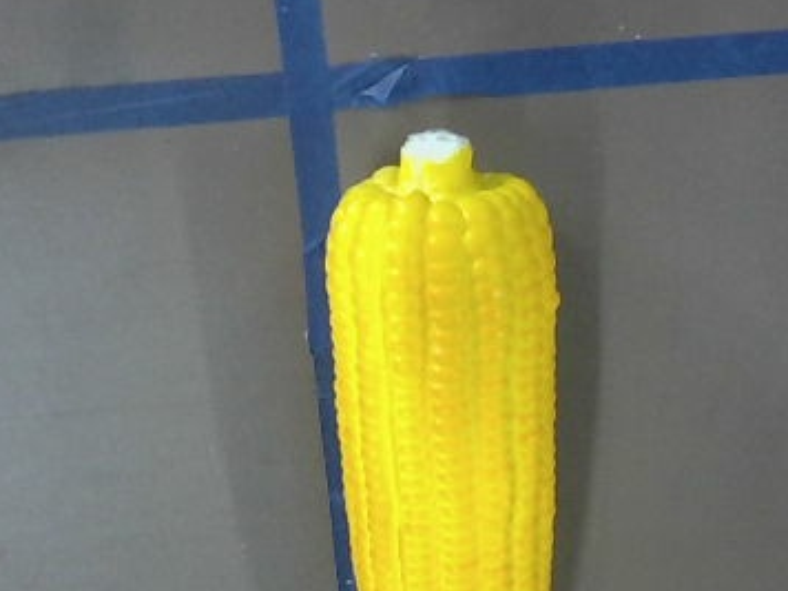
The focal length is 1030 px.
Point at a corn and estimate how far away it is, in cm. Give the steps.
Location: (441, 499)
Opposite edges: (343, 497), (557, 482)
Size in pixels = √((557 − 343)² + (497 − 482)²) = 215 px
True size ≈ 4.9 cm
Depth = focal length × true size ÷ size in pixels = 1030 × 4.9 ÷ 215 = 23.5 cm
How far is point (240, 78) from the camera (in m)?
0.23
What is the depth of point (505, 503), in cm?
22.0
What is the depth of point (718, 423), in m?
0.27
